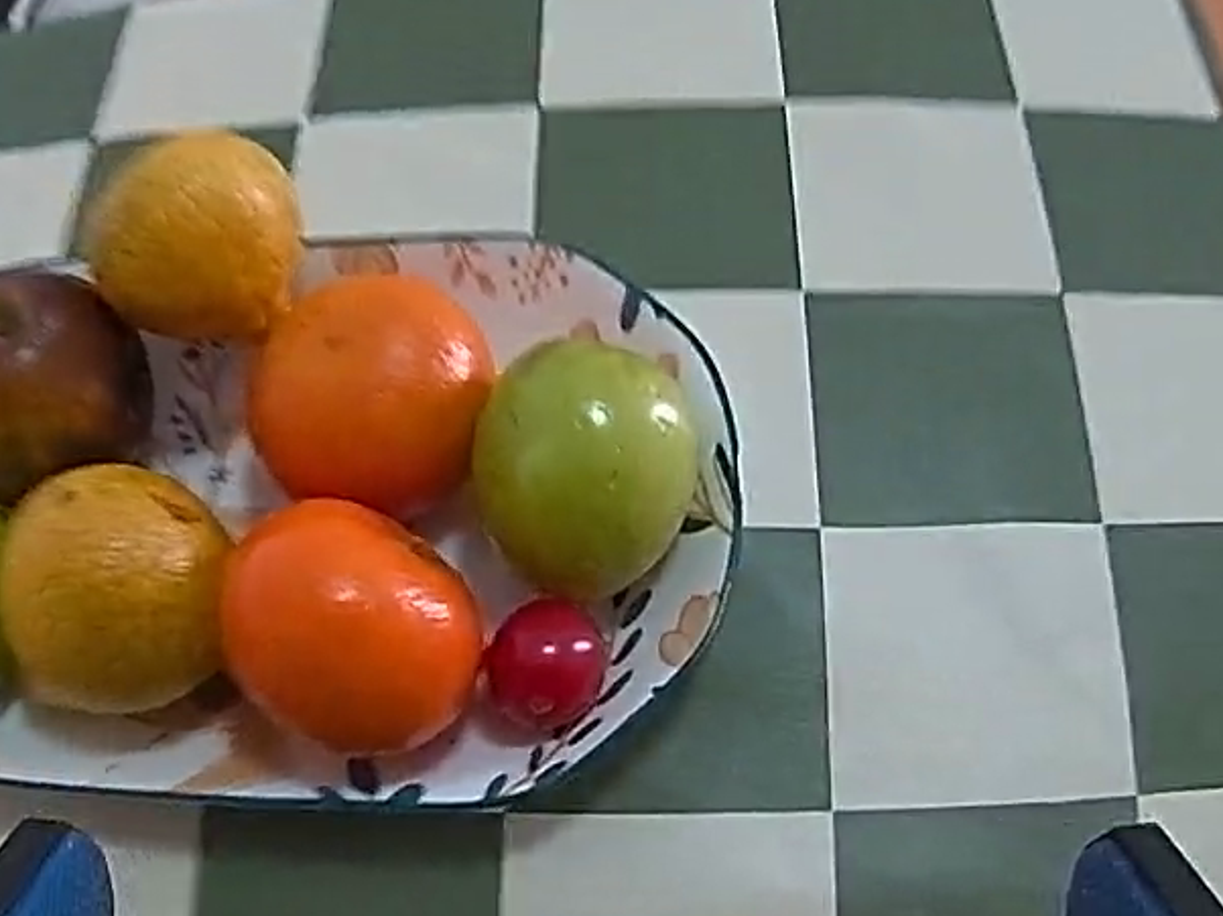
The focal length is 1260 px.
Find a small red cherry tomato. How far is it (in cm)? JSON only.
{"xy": [545, 663], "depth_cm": 28.5}
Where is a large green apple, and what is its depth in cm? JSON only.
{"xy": [590, 470], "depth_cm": 28.2}
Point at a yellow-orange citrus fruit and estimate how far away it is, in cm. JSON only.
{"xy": [108, 585], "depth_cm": 27.1}
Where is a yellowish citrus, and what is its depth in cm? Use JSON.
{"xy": [194, 236], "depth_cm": 30.1}
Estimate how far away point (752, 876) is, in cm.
29.5
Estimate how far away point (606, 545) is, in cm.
28.7
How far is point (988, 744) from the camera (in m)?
0.304
